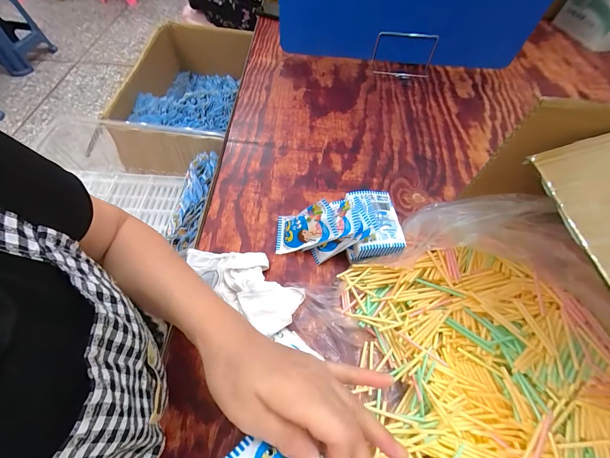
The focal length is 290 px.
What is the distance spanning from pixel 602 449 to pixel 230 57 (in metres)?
1.23

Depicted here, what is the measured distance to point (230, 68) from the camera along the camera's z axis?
3.444ft

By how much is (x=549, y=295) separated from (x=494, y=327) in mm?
70

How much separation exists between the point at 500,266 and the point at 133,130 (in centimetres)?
80.1

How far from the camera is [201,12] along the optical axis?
1.08 m

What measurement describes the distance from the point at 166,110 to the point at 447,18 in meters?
0.75

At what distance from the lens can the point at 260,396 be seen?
0.642ft

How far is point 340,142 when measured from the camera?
585 mm

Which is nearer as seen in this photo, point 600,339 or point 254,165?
point 600,339

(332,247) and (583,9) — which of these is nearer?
(332,247)

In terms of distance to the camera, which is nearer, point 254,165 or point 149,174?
point 254,165

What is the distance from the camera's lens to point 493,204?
1.086ft

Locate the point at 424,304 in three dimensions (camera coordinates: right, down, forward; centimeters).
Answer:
(15.3, 9.7, 36.8)

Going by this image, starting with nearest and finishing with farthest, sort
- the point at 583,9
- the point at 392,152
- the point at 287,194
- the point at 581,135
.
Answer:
the point at 581,135 → the point at 287,194 → the point at 392,152 → the point at 583,9

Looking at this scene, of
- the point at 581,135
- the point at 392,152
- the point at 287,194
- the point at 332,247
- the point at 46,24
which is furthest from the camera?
the point at 46,24

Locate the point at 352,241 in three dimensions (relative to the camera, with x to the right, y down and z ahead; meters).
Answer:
(0.068, 0.018, 0.407)

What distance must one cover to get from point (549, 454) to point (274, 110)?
65.8 cm

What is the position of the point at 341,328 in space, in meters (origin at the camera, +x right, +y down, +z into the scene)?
(0.048, 0.129, 0.370)

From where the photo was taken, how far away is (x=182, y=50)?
1.04 metres

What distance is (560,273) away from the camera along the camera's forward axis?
32.5 cm

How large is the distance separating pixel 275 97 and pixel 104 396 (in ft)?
2.05

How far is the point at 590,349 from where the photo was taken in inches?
11.38

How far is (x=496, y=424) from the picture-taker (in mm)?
296
